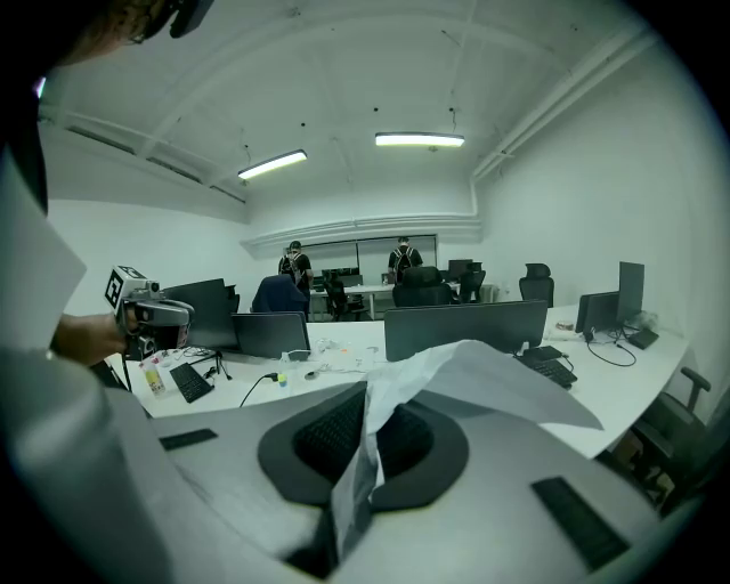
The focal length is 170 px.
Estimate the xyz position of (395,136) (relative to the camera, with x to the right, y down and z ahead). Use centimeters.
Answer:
(36.2, -205.6, 172.9)

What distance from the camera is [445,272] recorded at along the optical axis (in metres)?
3.38

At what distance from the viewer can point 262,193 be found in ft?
11.49

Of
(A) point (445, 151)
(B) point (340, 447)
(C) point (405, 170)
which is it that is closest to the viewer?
(B) point (340, 447)

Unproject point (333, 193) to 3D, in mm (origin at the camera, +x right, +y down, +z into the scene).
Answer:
(-716, -2207, 3339)

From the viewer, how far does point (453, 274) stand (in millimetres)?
3227

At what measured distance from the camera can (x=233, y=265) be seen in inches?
128.67

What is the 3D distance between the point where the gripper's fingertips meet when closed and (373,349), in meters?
0.83

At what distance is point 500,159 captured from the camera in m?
1.89

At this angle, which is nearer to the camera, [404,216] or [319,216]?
[404,216]

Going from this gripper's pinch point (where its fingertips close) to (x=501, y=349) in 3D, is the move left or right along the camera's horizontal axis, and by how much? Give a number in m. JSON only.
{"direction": "right", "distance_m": 0.640}

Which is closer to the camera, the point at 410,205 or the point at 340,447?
the point at 340,447

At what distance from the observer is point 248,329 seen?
82.3 centimetres

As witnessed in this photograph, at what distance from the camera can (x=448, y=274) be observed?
3.29 m

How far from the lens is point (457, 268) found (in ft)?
10.46

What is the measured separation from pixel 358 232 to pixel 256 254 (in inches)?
105.98

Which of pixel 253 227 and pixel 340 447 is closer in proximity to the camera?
pixel 340 447

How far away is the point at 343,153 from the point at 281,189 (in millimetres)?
1748

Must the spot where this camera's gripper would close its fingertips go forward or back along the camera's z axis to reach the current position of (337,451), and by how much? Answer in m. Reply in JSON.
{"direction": "back", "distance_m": 0.036}

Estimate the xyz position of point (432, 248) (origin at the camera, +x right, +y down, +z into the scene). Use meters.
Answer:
(1.502, -1.099, 3.717)

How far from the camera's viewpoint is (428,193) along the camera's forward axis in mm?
3136

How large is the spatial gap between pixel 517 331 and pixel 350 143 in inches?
139.46

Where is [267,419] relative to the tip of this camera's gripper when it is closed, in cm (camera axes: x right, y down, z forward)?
(-3.4, -0.3, -5.1)

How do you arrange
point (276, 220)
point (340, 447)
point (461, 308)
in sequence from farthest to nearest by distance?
point (276, 220) → point (461, 308) → point (340, 447)

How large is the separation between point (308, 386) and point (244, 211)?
487.9 centimetres

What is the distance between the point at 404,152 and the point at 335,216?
1894 millimetres

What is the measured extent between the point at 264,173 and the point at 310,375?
4.26 meters
